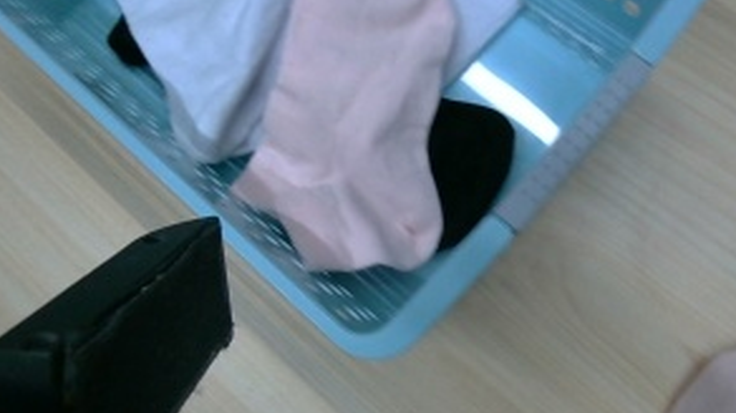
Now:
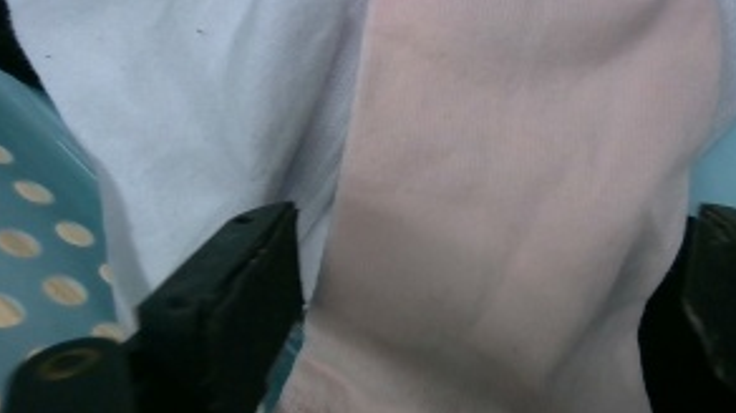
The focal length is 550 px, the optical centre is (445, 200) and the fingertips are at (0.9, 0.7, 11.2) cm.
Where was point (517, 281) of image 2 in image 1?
[357, 104]
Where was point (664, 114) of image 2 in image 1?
[425, 44]
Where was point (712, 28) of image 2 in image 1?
[449, 15]
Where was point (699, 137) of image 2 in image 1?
[441, 54]
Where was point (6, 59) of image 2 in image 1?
[124, 47]
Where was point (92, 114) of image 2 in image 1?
[167, 60]
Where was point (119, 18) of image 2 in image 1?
[185, 21]
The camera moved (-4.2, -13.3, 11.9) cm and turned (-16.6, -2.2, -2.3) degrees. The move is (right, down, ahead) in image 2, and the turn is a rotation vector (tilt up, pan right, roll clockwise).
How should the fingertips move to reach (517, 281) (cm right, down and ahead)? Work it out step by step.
Same point in image 1: (357, 104)
Lens distortion: small
Without the rotation = (357, 104) rotated by (16.6, 2.2, 2.3) degrees = (379, -77)
Disparity in y = -77 − 281 = -358 px
Pixels from centre = -77 − 200 = -277 px
Depth = (focal length × move down − pixels from centre × move ahead) / disparity = (550 × (-13.3) − (-277) × 11.9) / (-358) = (-7315 − (-3296.3)) / (-358) = -4018.7 / (-358) = 11.2 cm
Right of the camera = (x − centre x) × depth / focal length = (517 − 445) × 11.2 / 550 = 1.5 cm
Down from the camera = (y − centre y) × depth / focal length = (281 − 200) × 11.2 / 550 = 1.6 cm
From the fingertips = (right, down, depth) − fingertips = (1.5, 1.6, 11.2) − (0.9, 0.7, 11.2) = (0.6, 0.9, 0.0) cm
Is that point where the fingertips would close? yes
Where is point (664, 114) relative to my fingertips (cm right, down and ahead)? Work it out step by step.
Same point in image 1: (425, 44)
Lens distortion: small
Without the rotation = (425, 44) rotated by (16.6, 2.2, 2.3) degrees = (456, -150)
Disparity in y = -150 − 114 = -264 px
Pixels from centre = -150 − 200 = -350 px
Depth = (focal length × move down − pixels from centre × move ahead) / disparity = (550 × (-13.3) − (-350) × 11.9) / (-264) = (-7315 − (-4165)) / (-264) = -3150 / (-264) = 11.9 cm
Right of the camera = (x − centre x) × depth / focal length = (664 − 445) × 11.9 / 550 = 4.7 cm
Down from the camera = (y − centre y) × depth / focal length = (114 − 200) × 11.9 / 550 = -1.9 cm
From the fingertips = (right, down, depth) − fingertips = (4.7, -1.9, 11.9) − (0.9, 0.7, 11.2) = (3.8, -2.6, 0.7) cm
Is that point where the fingertips would close? no
